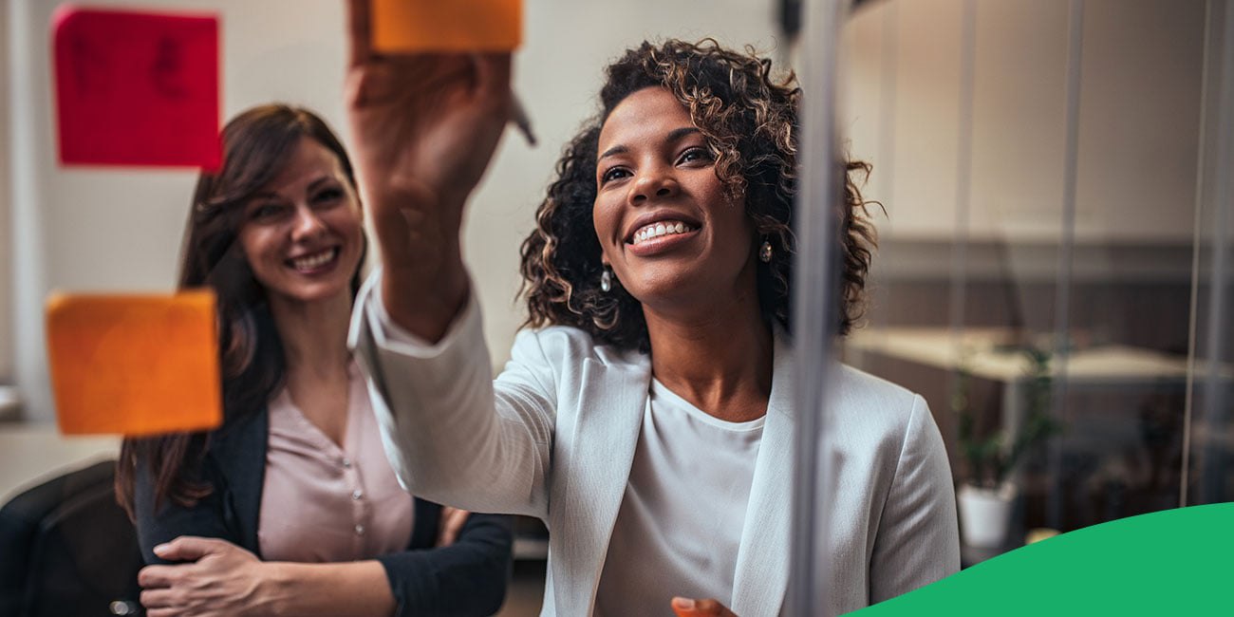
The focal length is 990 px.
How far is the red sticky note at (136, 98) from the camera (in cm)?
48.2
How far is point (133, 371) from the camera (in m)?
0.487
